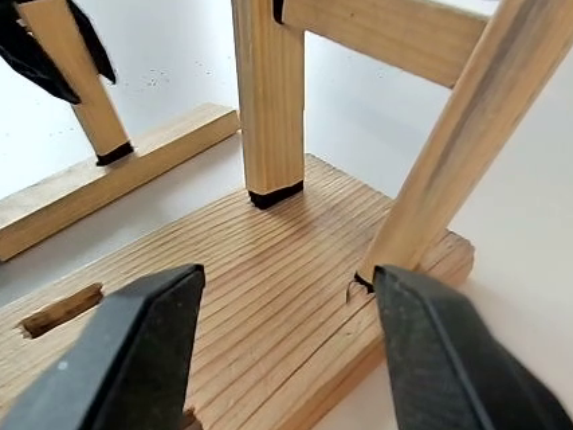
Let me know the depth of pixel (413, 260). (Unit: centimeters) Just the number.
17.6

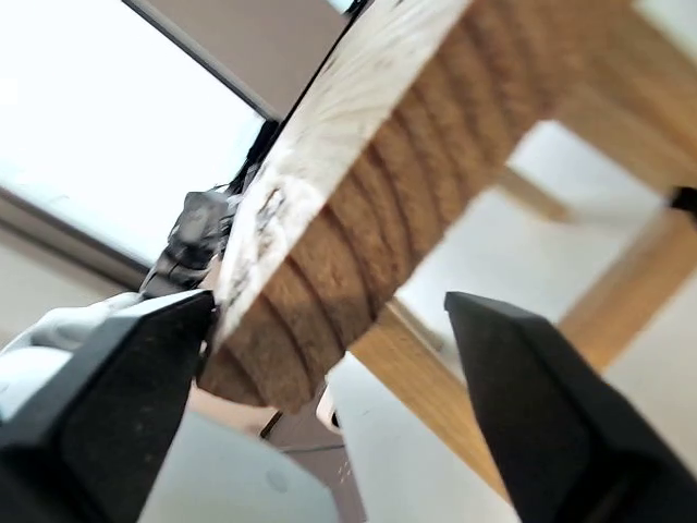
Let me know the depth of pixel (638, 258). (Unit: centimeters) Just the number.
12.3

